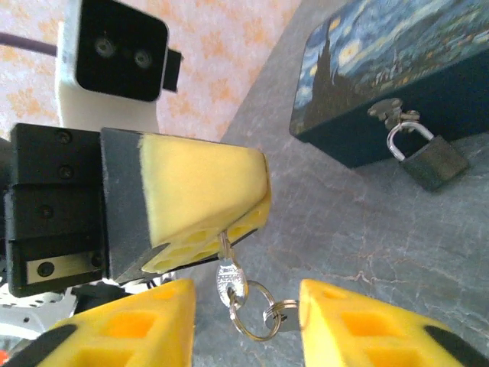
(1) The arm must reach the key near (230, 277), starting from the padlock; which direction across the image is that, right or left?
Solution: left
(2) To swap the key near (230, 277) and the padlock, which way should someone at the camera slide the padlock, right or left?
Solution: left
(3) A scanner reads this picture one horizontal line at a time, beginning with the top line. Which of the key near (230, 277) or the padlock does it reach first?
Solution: the padlock
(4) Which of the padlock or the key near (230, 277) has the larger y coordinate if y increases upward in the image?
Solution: the padlock
